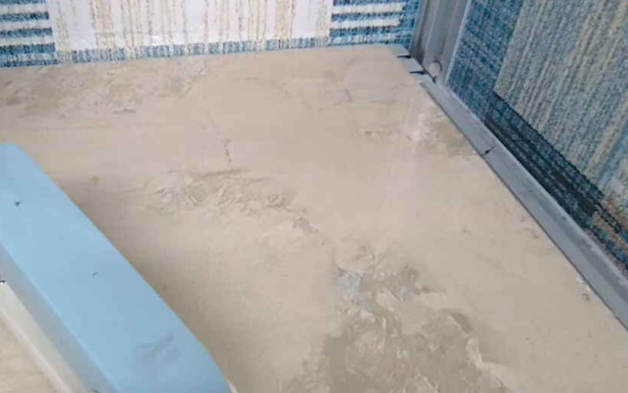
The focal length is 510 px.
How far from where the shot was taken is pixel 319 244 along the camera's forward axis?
28.6cm

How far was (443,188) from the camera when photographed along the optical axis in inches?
13.54

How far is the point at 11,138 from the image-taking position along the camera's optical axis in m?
0.32

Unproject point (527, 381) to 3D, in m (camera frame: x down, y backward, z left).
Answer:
(0.076, -0.248, -0.091)

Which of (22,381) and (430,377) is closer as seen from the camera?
(22,381)

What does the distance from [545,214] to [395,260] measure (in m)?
0.11

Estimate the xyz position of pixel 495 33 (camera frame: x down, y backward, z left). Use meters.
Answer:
(-0.124, -0.448, -0.142)

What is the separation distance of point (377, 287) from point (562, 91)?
21.1 centimetres

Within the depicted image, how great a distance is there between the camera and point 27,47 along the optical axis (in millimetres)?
403

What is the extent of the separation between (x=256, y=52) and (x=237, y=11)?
3.9 cm

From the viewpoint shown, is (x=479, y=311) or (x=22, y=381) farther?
(x=479, y=311)

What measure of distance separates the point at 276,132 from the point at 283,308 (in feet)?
0.48

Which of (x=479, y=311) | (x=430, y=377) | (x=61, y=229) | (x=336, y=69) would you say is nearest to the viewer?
(x=61, y=229)

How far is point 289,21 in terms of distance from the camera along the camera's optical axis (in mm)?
468

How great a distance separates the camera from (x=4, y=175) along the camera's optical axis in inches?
7.81

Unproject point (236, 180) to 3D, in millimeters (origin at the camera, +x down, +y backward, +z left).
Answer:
(-9, -317, 50)

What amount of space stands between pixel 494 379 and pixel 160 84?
0.29 metres

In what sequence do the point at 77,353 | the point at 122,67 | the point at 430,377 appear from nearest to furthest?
1. the point at 77,353
2. the point at 430,377
3. the point at 122,67

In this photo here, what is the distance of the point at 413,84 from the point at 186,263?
0.26m

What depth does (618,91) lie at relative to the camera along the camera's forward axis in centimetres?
34.6

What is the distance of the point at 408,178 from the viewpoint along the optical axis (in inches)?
13.56

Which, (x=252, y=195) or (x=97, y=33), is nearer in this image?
(x=252, y=195)

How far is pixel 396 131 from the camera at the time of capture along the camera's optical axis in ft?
1.26
